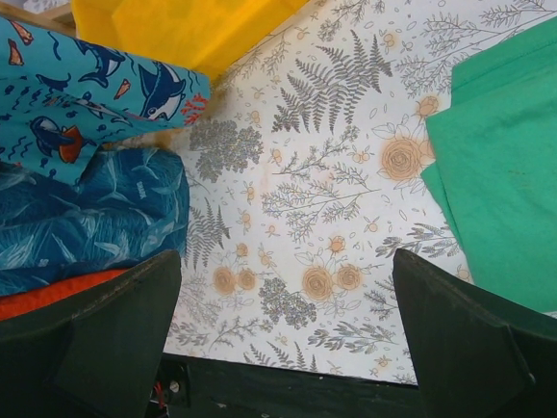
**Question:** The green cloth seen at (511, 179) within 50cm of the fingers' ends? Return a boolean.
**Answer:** True

